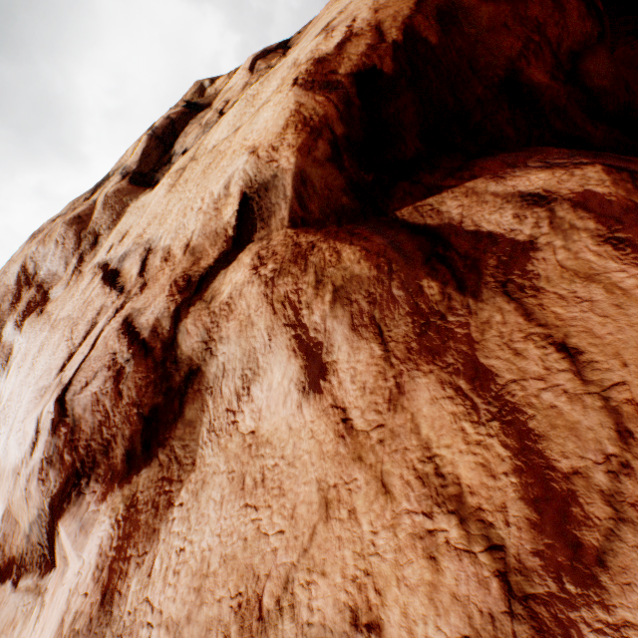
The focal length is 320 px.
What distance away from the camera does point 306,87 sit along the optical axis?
3.74 m

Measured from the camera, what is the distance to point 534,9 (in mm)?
3895

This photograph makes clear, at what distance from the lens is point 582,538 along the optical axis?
129cm

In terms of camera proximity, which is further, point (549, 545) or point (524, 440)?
point (524, 440)

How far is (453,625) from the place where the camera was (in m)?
1.29

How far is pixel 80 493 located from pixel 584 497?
13.3 ft

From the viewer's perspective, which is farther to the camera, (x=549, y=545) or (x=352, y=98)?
(x=352, y=98)

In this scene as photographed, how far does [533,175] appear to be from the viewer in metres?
2.77

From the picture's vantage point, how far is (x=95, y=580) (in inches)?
102

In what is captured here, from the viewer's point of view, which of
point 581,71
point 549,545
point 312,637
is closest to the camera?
point 549,545

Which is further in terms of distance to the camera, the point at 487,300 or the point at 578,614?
the point at 487,300

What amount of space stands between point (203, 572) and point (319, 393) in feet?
4.57

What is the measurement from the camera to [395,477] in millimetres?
1821

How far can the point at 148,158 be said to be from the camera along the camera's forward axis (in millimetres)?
7977

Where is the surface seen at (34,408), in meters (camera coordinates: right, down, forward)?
(-3.70, 1.16, 4.14)

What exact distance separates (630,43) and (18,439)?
9101mm

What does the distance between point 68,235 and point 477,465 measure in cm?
943

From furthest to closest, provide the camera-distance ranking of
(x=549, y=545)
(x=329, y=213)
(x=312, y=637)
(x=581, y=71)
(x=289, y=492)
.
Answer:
(x=581, y=71) → (x=329, y=213) → (x=289, y=492) → (x=312, y=637) → (x=549, y=545)

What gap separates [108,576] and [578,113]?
649 centimetres

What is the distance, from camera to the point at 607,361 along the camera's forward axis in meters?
1.68

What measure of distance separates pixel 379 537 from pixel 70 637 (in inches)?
102

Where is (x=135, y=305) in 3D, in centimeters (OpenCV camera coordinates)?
(-234, -17, 406)

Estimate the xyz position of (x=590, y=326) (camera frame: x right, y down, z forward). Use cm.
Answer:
(157, 4, 184)
